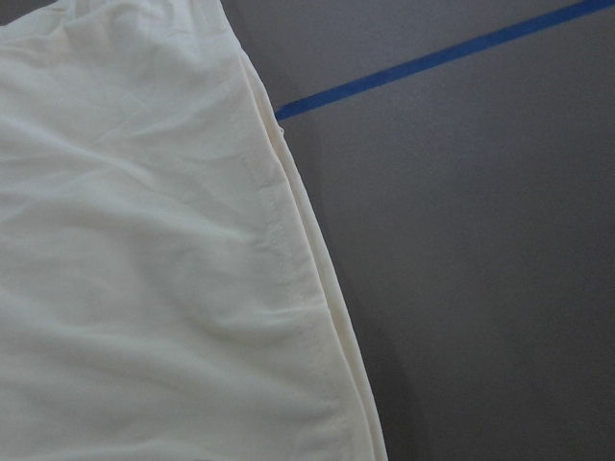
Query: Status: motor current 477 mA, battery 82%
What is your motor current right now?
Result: My motor current is 477 mA.
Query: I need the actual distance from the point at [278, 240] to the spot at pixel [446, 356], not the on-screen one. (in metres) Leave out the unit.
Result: 0.108
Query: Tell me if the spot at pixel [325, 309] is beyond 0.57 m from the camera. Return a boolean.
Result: False
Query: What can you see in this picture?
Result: I can see a wrinkled, off-white piece of fabric lying on a dark grey surface that has a blue stripe across it.
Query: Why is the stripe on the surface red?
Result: It isn't red; it's blue.
